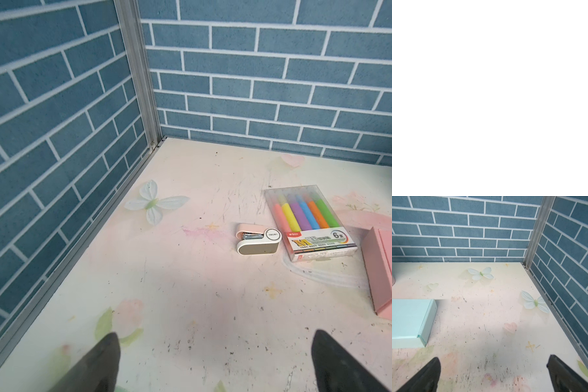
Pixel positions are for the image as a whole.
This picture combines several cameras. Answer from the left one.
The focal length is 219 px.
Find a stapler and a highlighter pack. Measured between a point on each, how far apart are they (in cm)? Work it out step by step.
Stapler: at (259, 240), depth: about 32.6 cm
Highlighter pack: at (311, 222), depth: about 36.4 cm
Offset in the image plane: about 9.8 cm
Depth offset = 36.4 - 32.6 = 3.8 cm
Straight-line distance = sqrt(offset in the image plane^2 + depth offset^2) = sqrt(9.8^2 + 3.8^2) = 10.5 cm
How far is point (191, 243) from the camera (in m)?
0.358
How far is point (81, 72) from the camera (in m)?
0.371
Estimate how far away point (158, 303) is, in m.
0.295
